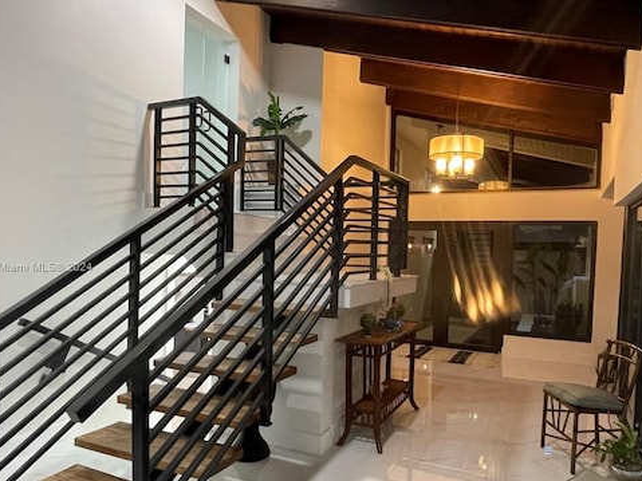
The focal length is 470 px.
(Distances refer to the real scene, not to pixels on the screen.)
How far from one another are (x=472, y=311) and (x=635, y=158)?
13.7ft

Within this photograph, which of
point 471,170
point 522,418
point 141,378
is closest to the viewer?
point 141,378

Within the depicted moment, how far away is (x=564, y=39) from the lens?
3523mm

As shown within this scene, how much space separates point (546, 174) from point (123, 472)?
20.9 feet

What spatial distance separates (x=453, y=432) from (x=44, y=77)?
414 centimetres

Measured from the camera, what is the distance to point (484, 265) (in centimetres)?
712

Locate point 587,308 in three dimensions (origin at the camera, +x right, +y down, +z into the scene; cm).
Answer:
(368, 94, 627)

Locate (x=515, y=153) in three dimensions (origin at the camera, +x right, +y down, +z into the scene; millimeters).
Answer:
(2922, -1299, 7034)

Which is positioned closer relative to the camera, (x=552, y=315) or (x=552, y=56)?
(x=552, y=56)

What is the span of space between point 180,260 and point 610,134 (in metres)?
4.80

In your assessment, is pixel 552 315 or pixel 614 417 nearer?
pixel 614 417

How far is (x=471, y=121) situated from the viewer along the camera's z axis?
718 centimetres

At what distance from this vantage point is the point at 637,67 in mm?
3462

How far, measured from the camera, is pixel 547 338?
6.41 metres

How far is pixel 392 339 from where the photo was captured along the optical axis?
363 centimetres

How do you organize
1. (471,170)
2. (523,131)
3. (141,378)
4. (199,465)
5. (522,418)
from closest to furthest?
(141,378) → (199,465) → (522,418) → (471,170) → (523,131)

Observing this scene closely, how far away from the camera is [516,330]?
264 inches

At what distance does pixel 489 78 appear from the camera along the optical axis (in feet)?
19.5

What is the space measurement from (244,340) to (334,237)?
0.94 m

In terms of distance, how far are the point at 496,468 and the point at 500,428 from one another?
33.8 inches

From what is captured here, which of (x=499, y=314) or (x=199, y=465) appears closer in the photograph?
(x=199, y=465)

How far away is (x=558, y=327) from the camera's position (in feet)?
21.2

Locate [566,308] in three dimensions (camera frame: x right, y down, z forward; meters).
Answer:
(3.46, 0.96, 6.43)
